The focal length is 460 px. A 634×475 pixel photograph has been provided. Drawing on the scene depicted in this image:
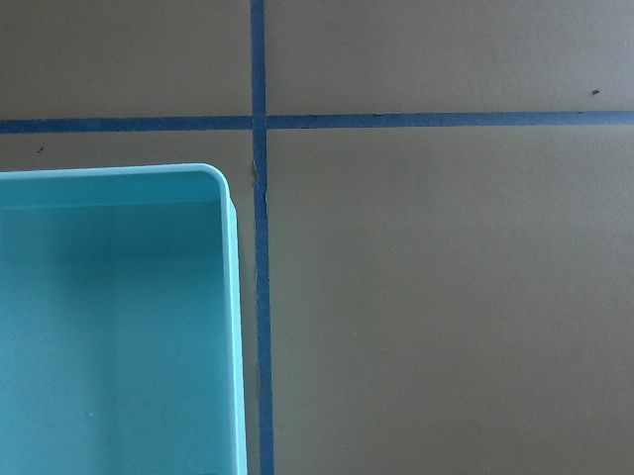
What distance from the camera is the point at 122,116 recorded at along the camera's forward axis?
33.8cm

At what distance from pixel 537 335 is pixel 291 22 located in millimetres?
304

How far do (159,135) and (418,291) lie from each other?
22.6cm

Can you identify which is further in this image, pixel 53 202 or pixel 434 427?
pixel 434 427

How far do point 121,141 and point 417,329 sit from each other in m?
0.262

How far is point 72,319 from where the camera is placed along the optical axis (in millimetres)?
334

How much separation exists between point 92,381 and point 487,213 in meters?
0.321

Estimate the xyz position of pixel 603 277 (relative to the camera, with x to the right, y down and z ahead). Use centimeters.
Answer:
(22.2, 3.2, 35.6)

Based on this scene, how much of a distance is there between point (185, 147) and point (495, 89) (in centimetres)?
24.0

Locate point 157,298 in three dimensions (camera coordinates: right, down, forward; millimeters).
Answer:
(-119, 46, 337)

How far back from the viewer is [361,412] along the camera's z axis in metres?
0.346

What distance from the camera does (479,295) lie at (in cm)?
35.1

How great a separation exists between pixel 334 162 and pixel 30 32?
0.798 feet

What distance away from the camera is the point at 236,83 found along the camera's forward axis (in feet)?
1.122

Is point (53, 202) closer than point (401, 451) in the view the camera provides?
Yes

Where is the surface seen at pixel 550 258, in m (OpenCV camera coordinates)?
(0.179, 0.018, 0.354)

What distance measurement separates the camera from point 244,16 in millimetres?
342

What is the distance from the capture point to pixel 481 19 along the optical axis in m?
0.351

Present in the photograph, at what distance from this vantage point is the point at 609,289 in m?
0.356

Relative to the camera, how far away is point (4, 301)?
1.089ft
